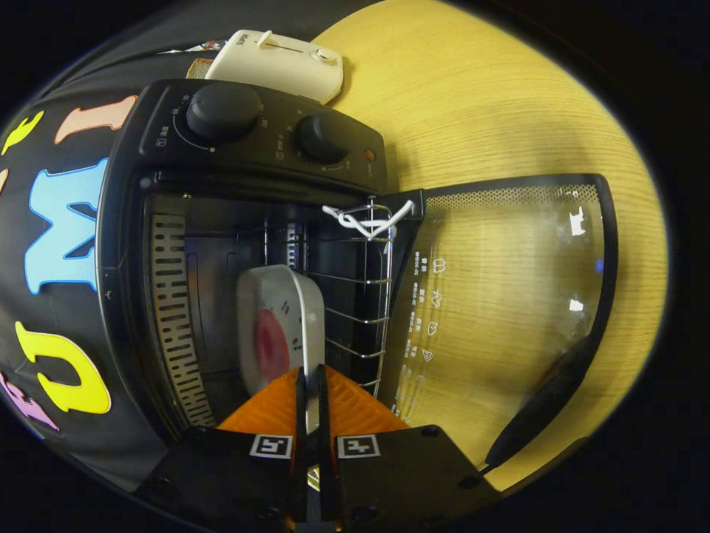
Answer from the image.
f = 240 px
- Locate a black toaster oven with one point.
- <253, 134>
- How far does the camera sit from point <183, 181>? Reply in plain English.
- Around 8.1 cm.
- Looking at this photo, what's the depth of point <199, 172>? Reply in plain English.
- It's 8.5 cm away.
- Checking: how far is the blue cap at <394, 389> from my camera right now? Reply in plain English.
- I don't see a blue cap.
